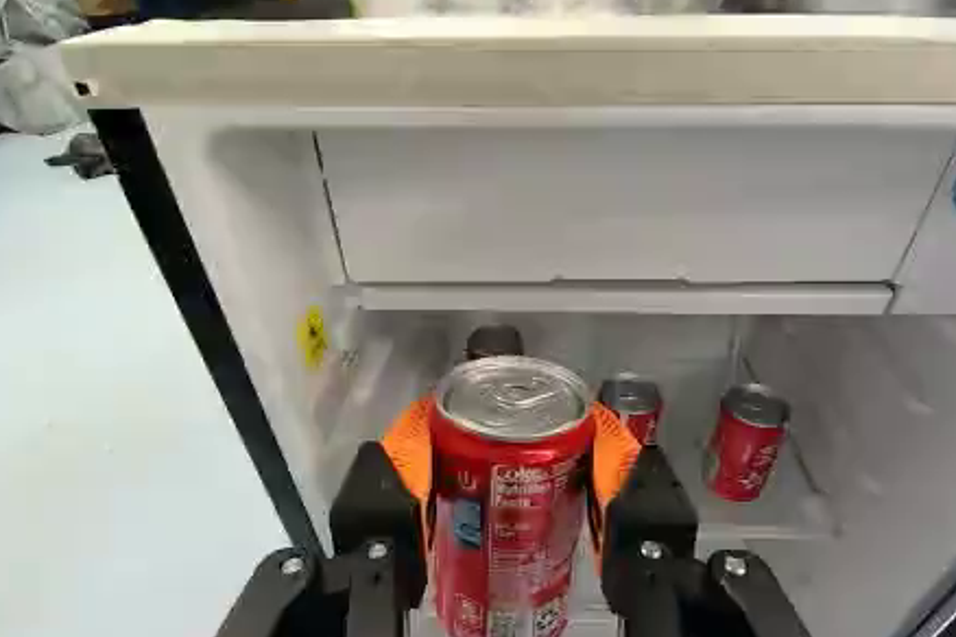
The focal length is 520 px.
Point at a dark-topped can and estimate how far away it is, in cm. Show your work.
Position in the image: (631, 395)
Endpoints: (614, 378), (657, 424)
Span in pixels = √((657 − 614)² + (424 − 378)²) = 63 px
Real span ≈ 5.5 cm
Depth = focal length × real span ÷ span in pixels = 520 × 5.5 ÷ 63 = 45.4 cm
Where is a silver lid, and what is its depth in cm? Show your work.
Position in the image: (751, 402)
Endpoints: (723, 405), (789, 405)
Span in pixels = 789 − 723 = 66 px
Real span ≈ 5.5 cm
Depth = focal length × real span ÷ span in pixels = 520 × 5.5 ÷ 66 = 43.3 cm
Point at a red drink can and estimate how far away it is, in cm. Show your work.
Position in the image: (743, 450)
Endpoints: (730, 497), (761, 386)
Span in pixels = √((761 − 730)² + (497 − 386)²) = 115 px
Real span ≈ 10.5 cm
Depth = focal length × real span ÷ span in pixels = 520 × 10.5 ÷ 115 = 47.5 cm
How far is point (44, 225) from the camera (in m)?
2.000
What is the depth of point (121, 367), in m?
1.293
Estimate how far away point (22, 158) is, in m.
2.715
